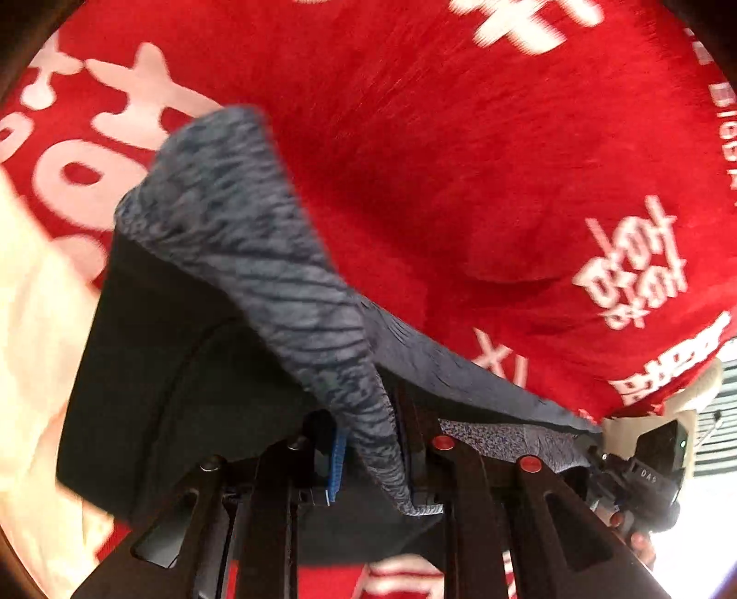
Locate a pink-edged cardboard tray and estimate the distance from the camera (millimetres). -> Pink-edged cardboard tray not visible
Give the pixel coordinates of the red blanket. -> column 460, row 161
